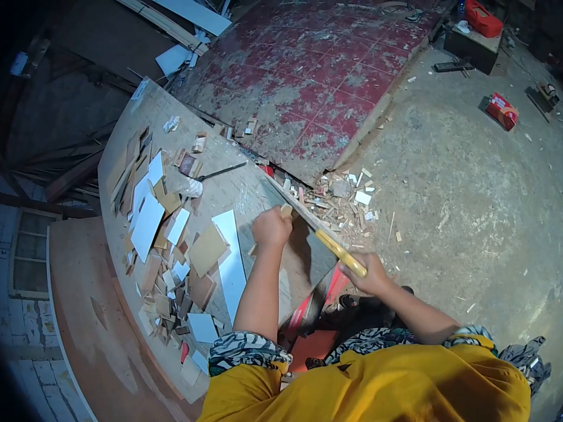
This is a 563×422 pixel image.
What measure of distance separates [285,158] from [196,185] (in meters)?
0.736

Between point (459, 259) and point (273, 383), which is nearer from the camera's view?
point (273, 383)

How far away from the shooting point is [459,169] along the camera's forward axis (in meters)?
0.962

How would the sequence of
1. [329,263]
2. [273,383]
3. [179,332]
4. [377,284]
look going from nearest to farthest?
[273,383], [377,284], [329,263], [179,332]

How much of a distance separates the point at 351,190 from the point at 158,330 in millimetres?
1293

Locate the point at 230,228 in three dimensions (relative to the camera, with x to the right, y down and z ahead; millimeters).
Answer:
(-169, 56, 700)

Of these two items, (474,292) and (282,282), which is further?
(474,292)

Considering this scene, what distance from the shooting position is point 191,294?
730mm

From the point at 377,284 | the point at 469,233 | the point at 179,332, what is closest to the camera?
the point at 377,284

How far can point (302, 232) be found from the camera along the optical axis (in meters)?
0.595

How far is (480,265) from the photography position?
0.835 metres

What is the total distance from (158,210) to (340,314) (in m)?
1.137

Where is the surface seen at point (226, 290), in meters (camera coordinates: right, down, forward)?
(-0.190, 0.261, 0.675)

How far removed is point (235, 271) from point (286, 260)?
182mm

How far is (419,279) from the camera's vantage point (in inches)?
39.53

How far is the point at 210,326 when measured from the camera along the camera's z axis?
26.22 inches

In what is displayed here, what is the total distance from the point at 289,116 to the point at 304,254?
3.702 feet

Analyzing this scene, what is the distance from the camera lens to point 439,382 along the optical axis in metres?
0.140

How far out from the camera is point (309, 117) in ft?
4.357

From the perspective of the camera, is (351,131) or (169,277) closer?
(169,277)

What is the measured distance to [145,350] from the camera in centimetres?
106.6

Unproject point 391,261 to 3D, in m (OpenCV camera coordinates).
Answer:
(0.623, 0.287, 1.096)

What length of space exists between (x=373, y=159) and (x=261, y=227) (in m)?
1.013
